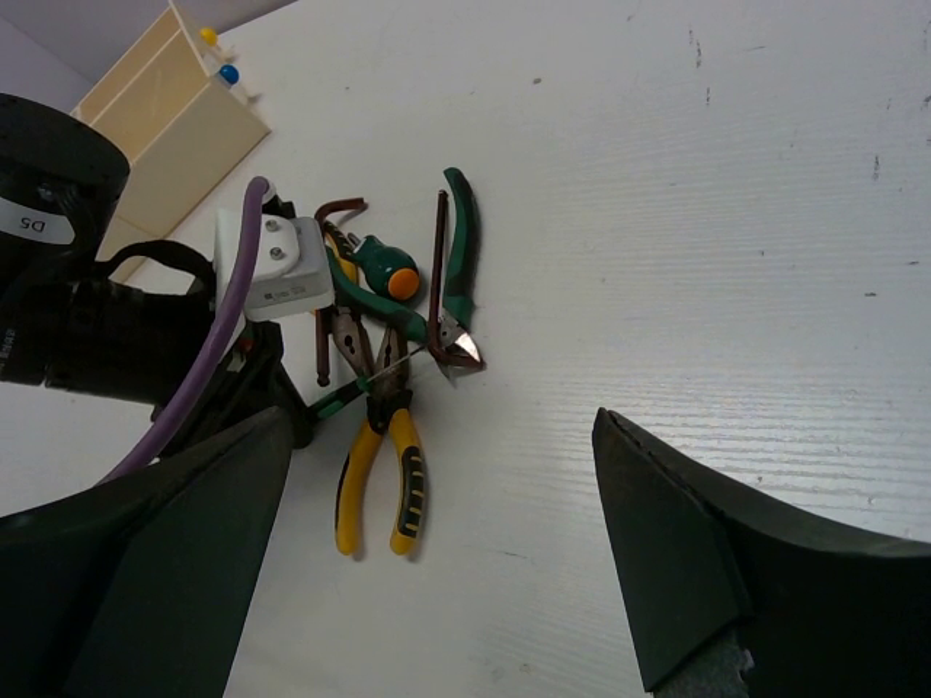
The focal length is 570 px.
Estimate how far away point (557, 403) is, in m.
0.309
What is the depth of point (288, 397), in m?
0.376
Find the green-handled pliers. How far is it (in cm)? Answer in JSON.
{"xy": [457, 342], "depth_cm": 34.1}
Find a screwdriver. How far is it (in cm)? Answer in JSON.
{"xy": [389, 269], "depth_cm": 36.7}
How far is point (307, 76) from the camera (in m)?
0.571
